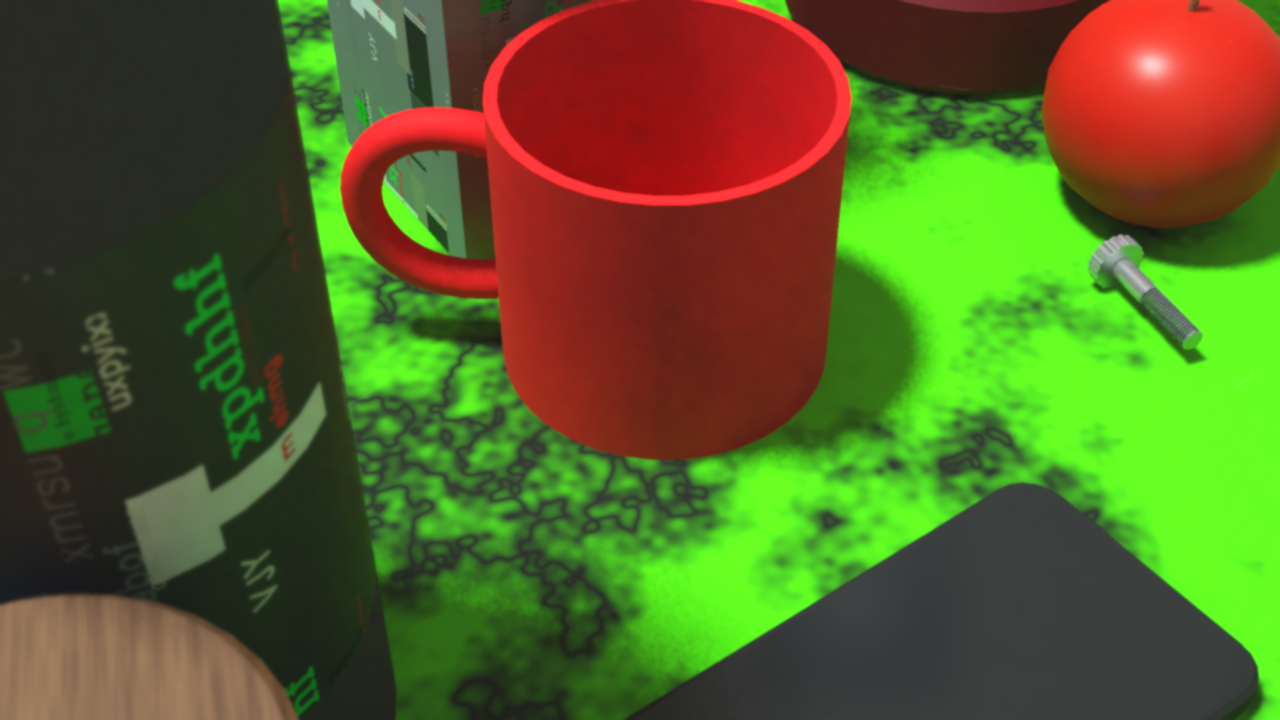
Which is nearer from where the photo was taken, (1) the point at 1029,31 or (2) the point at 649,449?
(2) the point at 649,449

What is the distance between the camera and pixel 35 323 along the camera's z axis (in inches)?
8.71

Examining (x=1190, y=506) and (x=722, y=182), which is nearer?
(x=1190, y=506)

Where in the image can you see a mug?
[637, 274]

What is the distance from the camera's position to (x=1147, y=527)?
1.275 ft

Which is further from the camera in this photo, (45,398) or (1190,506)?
(1190,506)

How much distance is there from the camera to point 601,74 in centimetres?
41.9

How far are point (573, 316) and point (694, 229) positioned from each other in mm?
40

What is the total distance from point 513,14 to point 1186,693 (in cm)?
21.5

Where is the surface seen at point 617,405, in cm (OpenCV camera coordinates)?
(-0.5, 1.0, 39.4)

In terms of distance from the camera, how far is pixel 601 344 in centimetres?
38.2

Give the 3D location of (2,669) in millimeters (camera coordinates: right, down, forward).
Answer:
(-87, 42, 234)

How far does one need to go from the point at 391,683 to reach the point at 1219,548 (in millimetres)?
186

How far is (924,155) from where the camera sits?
1.607 feet

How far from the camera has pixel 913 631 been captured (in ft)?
1.172

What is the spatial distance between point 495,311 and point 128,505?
0.200 meters

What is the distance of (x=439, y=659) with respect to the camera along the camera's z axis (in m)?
0.363

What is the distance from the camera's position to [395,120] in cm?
39.0
